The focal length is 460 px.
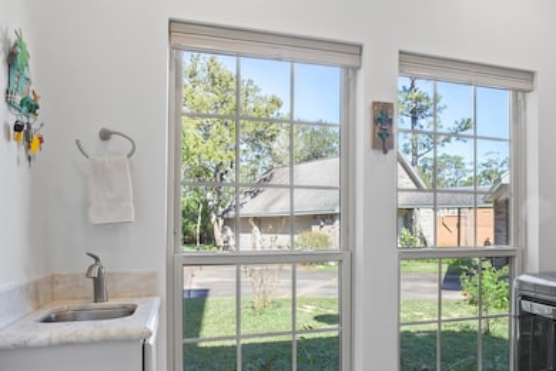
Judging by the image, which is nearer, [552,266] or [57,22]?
[57,22]

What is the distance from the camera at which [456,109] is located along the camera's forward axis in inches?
100

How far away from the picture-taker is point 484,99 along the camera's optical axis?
102 inches

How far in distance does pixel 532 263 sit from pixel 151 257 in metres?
2.05

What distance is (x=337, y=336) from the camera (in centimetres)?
230

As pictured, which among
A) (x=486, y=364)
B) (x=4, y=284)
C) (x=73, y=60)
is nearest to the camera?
(x=4, y=284)

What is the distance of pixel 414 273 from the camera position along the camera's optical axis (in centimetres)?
241

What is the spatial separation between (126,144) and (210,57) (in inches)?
22.6

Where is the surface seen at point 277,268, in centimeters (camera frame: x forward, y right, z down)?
(226, 0, 41)

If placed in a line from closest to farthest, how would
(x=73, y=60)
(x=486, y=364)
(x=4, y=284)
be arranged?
(x=4, y=284) → (x=73, y=60) → (x=486, y=364)

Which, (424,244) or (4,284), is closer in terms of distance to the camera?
(4,284)

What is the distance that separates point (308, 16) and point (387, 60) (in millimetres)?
437

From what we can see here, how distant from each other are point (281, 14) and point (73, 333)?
1.60 m

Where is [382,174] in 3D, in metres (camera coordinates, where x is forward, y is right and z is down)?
(2.27, 0.53, -0.05)

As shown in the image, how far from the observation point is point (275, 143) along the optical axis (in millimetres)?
2316

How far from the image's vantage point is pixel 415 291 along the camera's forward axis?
2.40 m

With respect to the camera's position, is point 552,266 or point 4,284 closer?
point 4,284

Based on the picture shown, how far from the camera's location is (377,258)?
2.24 meters

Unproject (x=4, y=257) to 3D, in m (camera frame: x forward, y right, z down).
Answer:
(1.61, -0.87, 0.24)

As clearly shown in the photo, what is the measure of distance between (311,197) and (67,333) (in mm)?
1258

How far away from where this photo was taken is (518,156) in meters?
2.61

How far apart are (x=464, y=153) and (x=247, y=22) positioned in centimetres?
135

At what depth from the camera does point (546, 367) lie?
201 centimetres
